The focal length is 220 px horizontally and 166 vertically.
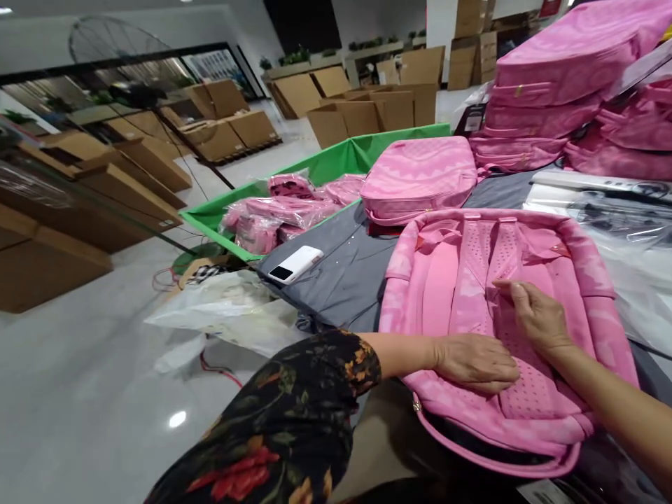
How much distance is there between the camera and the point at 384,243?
599 millimetres

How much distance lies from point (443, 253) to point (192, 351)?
1.590 m

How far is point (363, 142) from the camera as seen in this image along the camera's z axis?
2.018 m

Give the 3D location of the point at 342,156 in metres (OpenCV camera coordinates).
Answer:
(0.073, -1.222, 2.160)

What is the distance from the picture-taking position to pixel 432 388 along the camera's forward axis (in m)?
0.269

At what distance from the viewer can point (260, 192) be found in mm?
1868

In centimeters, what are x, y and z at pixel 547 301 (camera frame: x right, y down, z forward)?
(29.0, 9.0, 25.5)

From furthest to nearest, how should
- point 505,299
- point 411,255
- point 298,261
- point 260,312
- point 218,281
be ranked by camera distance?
point 218,281
point 260,312
point 298,261
point 411,255
point 505,299

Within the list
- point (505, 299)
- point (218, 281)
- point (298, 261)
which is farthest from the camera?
point (218, 281)

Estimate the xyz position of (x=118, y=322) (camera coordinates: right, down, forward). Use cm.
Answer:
(-169.6, 74.7, 207.1)

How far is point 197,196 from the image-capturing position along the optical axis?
342.4cm

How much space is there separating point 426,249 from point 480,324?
0.211 m

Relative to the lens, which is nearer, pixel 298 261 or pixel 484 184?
pixel 298 261

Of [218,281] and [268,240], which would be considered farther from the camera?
[268,240]

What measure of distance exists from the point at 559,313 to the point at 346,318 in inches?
14.06

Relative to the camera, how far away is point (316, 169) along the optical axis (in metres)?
2.035

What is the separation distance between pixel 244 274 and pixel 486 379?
88.5cm

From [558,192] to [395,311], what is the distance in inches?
27.34

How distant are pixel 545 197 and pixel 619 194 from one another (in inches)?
6.36

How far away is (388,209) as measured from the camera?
0.589m

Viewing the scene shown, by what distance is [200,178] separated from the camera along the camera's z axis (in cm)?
428.8

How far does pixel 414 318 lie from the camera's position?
1.204ft
